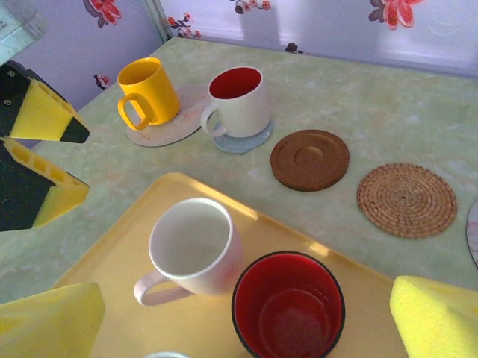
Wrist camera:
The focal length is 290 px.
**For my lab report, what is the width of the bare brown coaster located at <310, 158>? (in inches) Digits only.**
4.3

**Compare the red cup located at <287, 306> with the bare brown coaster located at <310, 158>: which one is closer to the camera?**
red cup

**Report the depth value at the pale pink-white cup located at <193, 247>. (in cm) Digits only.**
32.9

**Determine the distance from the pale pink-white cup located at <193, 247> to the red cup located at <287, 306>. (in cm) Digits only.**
12.0

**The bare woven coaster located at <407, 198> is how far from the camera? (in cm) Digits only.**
34.7

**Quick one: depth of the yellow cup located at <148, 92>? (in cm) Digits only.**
48.6

